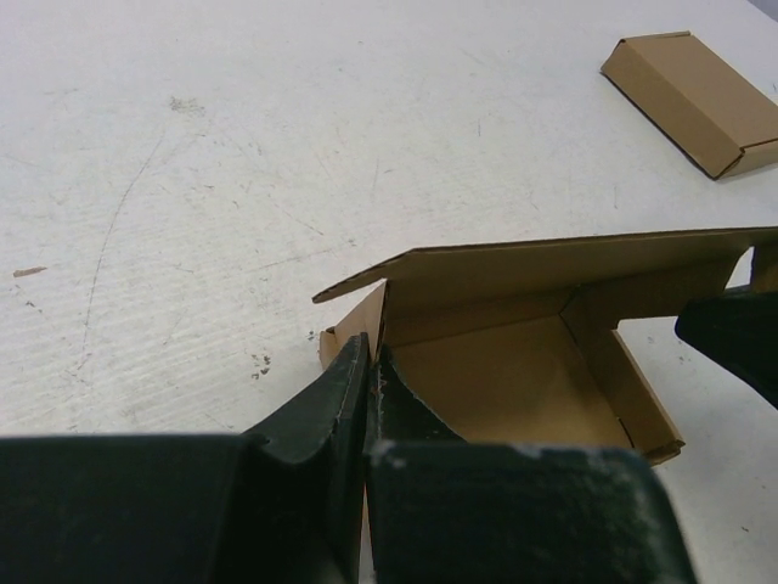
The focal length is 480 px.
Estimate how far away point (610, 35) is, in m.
0.42
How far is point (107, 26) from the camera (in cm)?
30.4
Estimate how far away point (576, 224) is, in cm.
28.7
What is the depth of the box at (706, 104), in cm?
35.5
